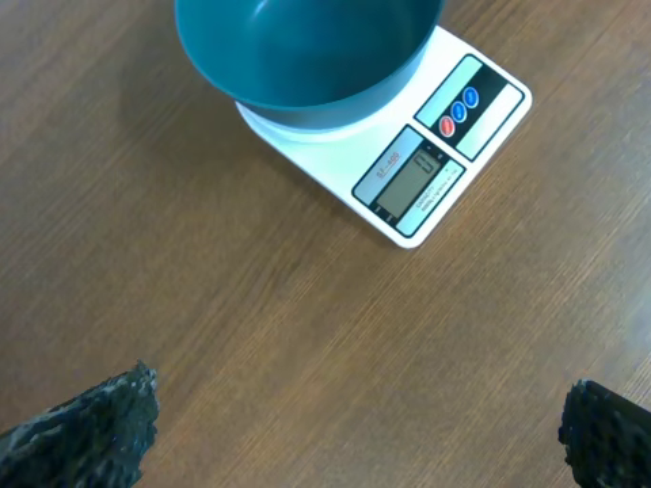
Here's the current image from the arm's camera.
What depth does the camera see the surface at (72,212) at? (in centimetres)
Approximately 39.1 centimetres.
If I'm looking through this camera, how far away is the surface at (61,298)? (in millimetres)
The depth is 375 millimetres.
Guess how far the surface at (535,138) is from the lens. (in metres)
That's 0.321 metres.
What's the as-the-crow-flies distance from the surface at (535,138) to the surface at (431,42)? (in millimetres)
Estimated: 108 millimetres.
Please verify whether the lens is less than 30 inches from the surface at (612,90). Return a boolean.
True
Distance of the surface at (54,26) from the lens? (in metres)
Looks like 0.441 metres.
